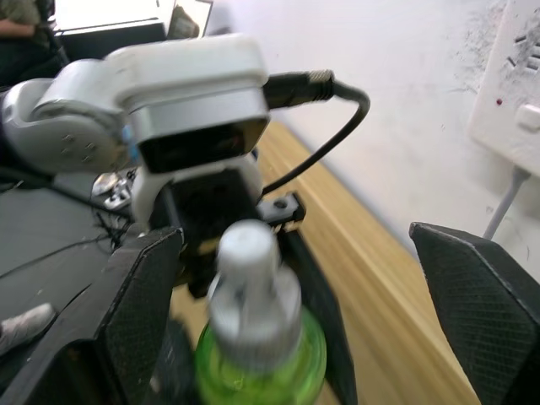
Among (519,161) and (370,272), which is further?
(370,272)

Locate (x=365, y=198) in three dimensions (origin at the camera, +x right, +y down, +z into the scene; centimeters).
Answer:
(13.2, -0.5, 46.7)

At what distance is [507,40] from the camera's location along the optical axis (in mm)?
197

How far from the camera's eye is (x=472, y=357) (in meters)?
0.073

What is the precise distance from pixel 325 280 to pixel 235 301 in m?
0.052

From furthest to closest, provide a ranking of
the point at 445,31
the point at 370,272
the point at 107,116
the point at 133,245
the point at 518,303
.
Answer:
the point at 370,272, the point at 445,31, the point at 107,116, the point at 133,245, the point at 518,303

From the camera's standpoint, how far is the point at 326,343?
116 mm

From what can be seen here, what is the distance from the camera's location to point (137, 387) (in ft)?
0.218

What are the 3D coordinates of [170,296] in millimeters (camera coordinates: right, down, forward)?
(-29, 26, 91)

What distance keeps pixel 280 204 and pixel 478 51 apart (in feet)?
0.721

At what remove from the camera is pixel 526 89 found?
196 millimetres

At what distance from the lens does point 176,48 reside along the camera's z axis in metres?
0.093

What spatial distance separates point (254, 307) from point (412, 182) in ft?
1.050

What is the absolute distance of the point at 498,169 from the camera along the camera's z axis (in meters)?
0.260

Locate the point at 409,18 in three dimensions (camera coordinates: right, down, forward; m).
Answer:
(0.126, -0.170, 0.298)

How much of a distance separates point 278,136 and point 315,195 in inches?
8.04

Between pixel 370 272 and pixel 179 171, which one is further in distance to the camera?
pixel 370 272

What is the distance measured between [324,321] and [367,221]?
34.8 cm

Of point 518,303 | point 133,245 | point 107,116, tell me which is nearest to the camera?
point 518,303

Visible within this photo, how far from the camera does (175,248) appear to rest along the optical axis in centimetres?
9.7

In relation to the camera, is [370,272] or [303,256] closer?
[303,256]

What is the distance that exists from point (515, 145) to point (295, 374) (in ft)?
0.693

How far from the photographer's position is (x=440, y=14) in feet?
0.878
